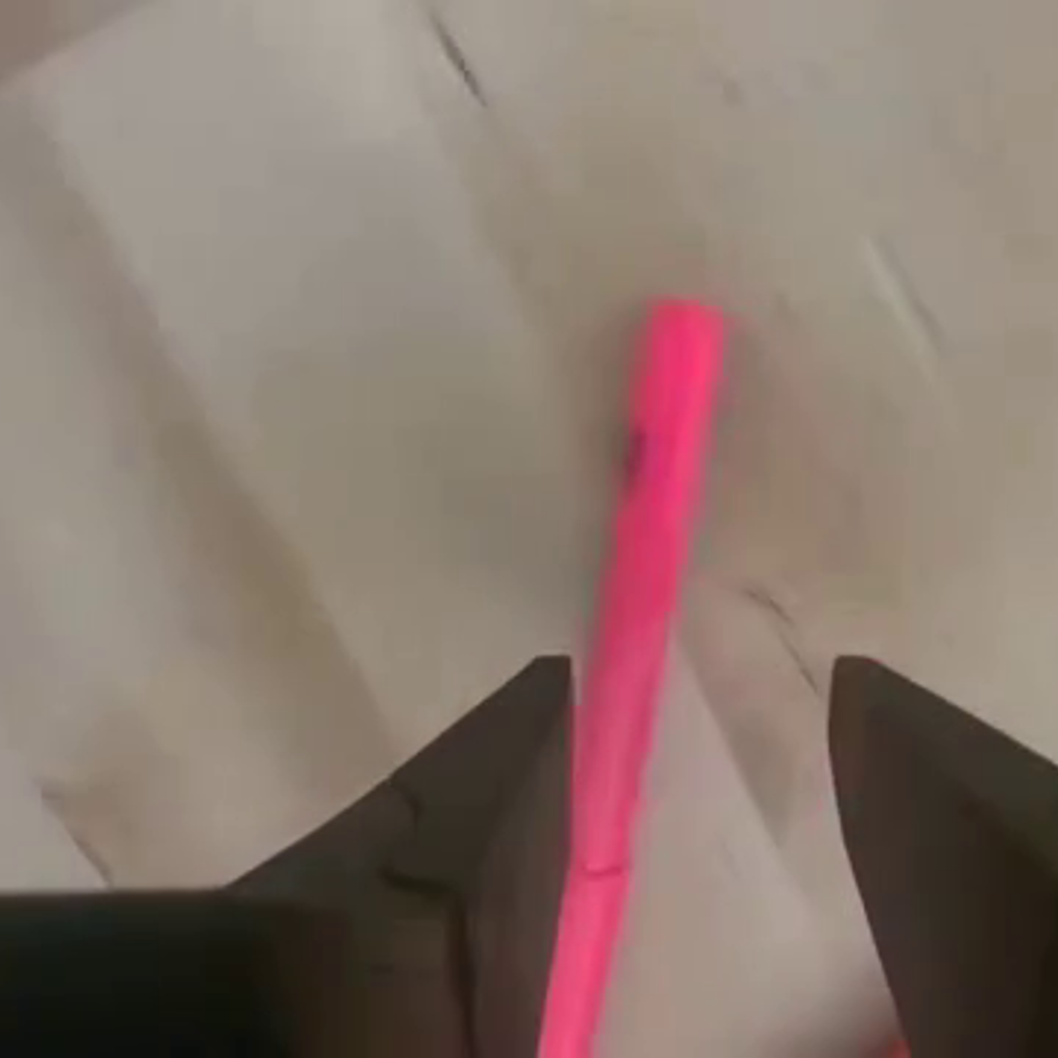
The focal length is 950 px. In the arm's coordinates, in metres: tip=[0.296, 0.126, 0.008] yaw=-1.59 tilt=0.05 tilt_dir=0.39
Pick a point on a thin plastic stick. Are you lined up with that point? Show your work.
Thin plastic stick: pixel (636, 636)
Where the gripper would land: (702, 624)
Gap right in the image ≈ -0.009 m
Gap up in the image ≈ 0.000 m
Image right, in the arm's axes = (cos(yaw), sin(yaw)) = (cos(-1.59), sin(-1.59)) = (-0.019, -1.000)
Image up, in the arm's axes = (-sin(yaw), cos(yaw)) = (1.000, -0.019)
Move = gap right * image right + gap up * image up = -0.009 * (-0.019, -1.000) + 0.000 * (1.000, -0.019) = (0.000, 0.009) m
Goal = tip + move = (0.296, 0.126) + (0.000, 0.009) = (0.296, 0.135) m
Length of the move = sqrt(0.000^2 + 0.009^2) = 0.009 m
Lined up (within 0.02 m)? 0.009 < 0.02, so yes
